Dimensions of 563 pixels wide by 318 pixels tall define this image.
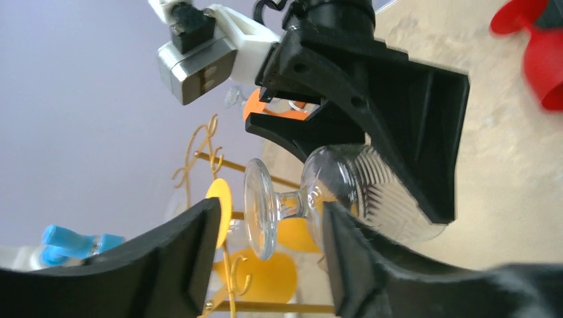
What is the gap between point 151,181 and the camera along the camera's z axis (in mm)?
690

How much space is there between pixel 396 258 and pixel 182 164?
739mm

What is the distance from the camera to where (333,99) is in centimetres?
14.5

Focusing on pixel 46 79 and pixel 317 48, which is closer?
pixel 317 48

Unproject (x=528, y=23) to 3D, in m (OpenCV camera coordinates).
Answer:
(0.361, -0.206, 0.421)

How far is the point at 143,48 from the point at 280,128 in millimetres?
712

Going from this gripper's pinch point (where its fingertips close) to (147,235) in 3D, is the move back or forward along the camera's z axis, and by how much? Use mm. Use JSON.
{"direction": "back", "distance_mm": 53}

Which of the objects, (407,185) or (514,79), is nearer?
(407,185)

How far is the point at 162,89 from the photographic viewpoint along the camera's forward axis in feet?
2.510

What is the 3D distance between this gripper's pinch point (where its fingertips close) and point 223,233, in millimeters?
151

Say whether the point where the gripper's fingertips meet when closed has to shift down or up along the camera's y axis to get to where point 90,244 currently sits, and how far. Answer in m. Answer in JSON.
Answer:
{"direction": "down", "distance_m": 0.069}

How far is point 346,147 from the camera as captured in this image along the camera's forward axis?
170mm

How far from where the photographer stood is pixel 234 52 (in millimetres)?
164

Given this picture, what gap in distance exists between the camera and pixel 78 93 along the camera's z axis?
63.5 cm

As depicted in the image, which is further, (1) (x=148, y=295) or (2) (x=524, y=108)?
(2) (x=524, y=108)

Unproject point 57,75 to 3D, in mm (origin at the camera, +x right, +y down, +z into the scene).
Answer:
(-500, -187, 616)

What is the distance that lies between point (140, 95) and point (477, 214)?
30.11 inches

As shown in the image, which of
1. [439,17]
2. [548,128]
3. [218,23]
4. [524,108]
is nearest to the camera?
[218,23]

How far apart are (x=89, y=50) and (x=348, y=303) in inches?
31.91

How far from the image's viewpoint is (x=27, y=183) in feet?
1.790

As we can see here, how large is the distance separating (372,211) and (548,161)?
38.4 centimetres

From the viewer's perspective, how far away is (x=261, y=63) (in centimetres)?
17.2

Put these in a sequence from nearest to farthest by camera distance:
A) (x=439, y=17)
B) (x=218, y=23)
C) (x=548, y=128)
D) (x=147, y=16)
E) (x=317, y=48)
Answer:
1. (x=317, y=48)
2. (x=218, y=23)
3. (x=548, y=128)
4. (x=439, y=17)
5. (x=147, y=16)

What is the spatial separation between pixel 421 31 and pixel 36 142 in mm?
834

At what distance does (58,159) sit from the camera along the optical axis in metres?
0.586

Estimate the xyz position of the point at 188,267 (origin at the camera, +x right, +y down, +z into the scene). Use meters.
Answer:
(-0.039, 0.042, 0.113)

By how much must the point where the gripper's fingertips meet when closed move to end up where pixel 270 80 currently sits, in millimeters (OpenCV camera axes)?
(-1, -74, 27)
